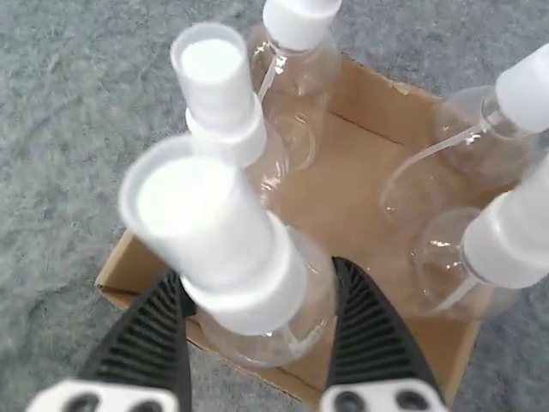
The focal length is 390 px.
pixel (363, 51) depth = 27 cm.
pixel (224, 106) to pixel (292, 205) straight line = 13 cm.
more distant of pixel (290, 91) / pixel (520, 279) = Pixel (290, 91).
